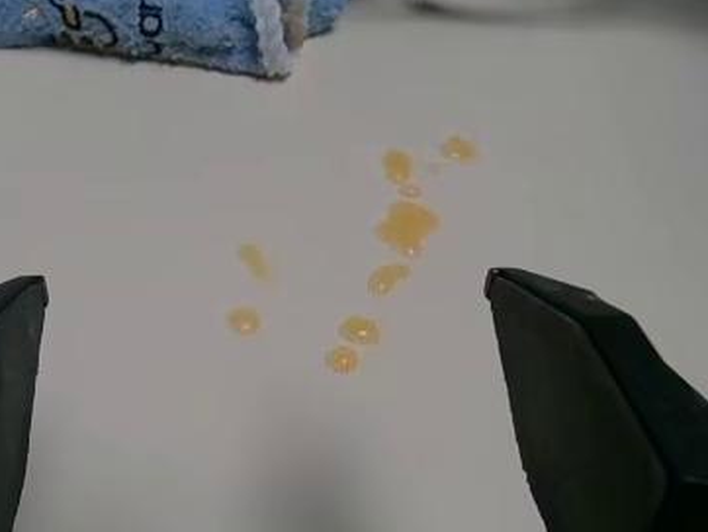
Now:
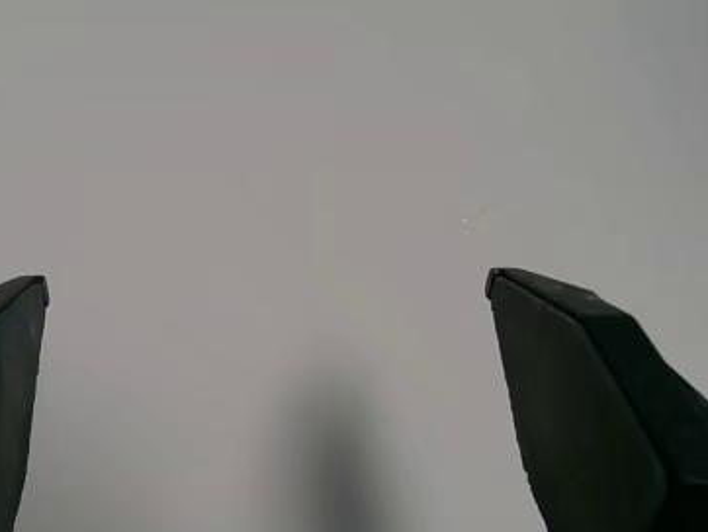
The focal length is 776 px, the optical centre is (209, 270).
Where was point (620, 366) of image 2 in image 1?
on the gripper
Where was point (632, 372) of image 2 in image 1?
on the gripper
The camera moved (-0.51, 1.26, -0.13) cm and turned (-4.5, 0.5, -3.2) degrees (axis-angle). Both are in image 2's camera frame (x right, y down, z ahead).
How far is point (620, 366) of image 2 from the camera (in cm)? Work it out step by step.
Same point in image 1: it moves with the camera, so can't triangulate
Estimated depth ≈ 8.8 cm
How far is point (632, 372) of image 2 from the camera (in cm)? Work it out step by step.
Same point in image 1: it moves with the camera, so can't triangulate
Estimated depth ≈ 8.7 cm
